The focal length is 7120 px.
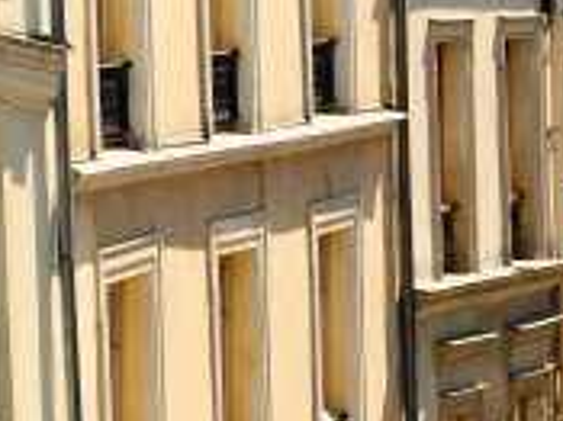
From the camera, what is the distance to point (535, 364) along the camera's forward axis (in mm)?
52067

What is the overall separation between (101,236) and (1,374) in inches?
114

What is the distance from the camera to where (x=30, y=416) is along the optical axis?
37.6 metres

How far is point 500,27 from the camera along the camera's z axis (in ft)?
169

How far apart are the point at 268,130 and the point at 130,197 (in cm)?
355

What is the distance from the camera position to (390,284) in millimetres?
47637

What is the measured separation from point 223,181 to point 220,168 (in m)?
0.15

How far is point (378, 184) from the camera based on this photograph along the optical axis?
47409 millimetres

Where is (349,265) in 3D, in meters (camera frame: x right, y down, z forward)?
(0.44, 0.36, 46.53)

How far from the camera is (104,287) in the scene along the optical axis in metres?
39.8

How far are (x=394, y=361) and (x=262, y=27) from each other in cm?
425

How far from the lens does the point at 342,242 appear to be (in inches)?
1831

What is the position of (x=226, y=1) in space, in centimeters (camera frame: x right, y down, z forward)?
(-33, -128, 4370)

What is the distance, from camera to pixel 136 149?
41.0 meters

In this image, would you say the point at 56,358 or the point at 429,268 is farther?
the point at 429,268

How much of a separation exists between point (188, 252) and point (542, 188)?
10624 millimetres

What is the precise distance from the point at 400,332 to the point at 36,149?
10442 mm

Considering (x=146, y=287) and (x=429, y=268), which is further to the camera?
(x=429, y=268)

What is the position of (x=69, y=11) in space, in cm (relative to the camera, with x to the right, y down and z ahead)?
(-117, -110, 3916)

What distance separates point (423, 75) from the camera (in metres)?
48.9

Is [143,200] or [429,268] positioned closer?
[143,200]
